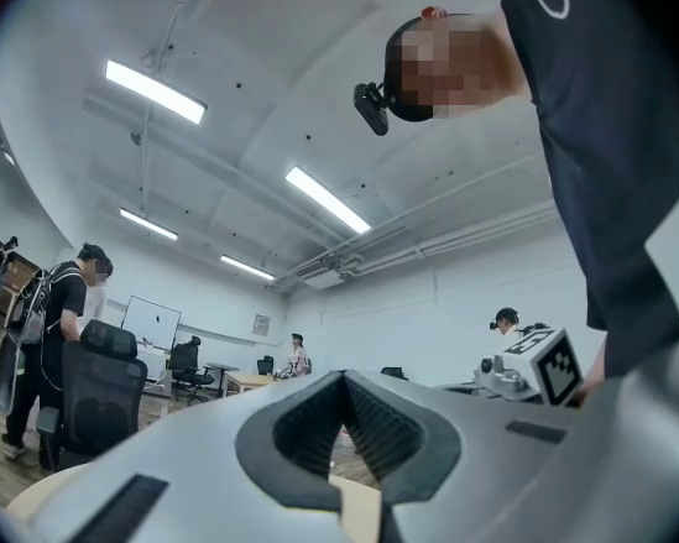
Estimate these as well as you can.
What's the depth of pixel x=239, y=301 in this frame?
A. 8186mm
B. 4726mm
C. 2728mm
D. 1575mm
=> B
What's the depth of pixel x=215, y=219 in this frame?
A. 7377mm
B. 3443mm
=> B
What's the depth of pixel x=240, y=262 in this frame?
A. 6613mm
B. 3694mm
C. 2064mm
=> B
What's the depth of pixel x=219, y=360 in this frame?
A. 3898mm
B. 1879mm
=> A
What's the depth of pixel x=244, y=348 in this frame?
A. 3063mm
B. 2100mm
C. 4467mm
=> C
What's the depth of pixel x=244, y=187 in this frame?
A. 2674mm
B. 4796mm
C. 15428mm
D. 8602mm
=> A
